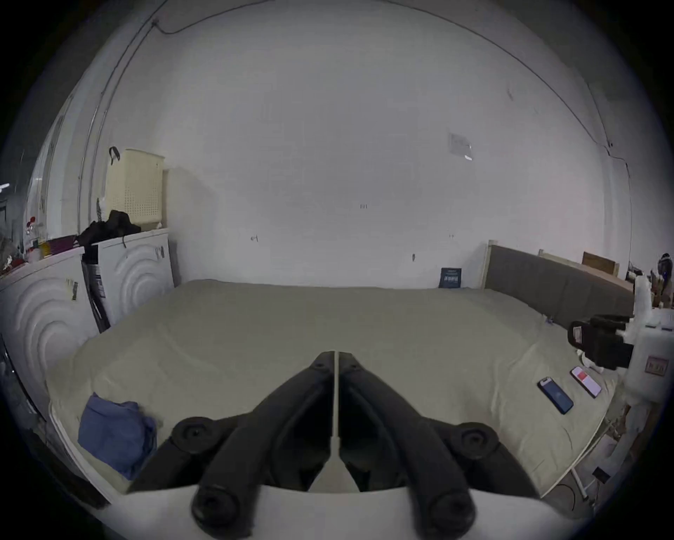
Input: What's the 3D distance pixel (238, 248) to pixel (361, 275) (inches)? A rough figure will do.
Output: 31 inches
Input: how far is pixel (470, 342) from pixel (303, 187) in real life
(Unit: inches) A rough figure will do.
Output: 44 inches
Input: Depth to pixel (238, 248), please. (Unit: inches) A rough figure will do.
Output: 45 inches
